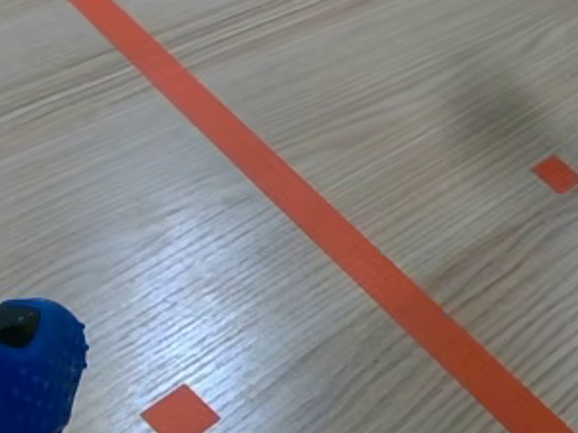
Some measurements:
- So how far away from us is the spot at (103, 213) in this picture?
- about 32 cm
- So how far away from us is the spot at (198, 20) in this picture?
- about 42 cm
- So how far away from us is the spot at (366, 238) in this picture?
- about 33 cm
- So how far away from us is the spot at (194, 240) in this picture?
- about 32 cm
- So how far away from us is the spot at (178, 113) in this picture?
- about 37 cm
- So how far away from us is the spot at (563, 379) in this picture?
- about 29 cm
